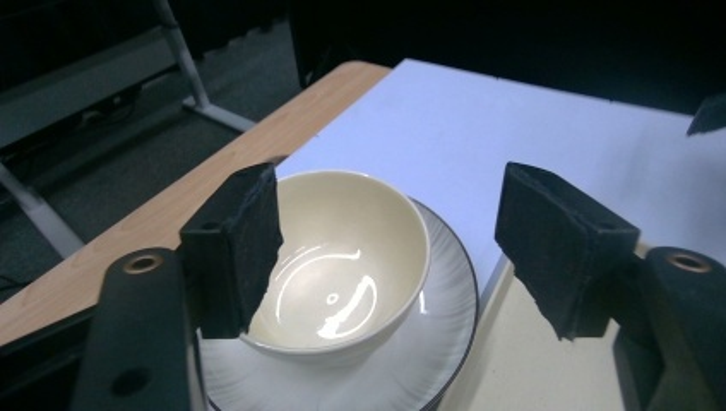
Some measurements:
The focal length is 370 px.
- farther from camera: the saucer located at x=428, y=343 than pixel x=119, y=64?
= Nope
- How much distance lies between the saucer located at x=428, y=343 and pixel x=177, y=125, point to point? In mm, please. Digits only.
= 1745
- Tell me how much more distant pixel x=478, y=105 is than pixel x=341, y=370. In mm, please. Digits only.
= 199
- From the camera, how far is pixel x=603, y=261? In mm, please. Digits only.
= 72
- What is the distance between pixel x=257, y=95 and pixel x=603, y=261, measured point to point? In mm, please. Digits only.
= 1889
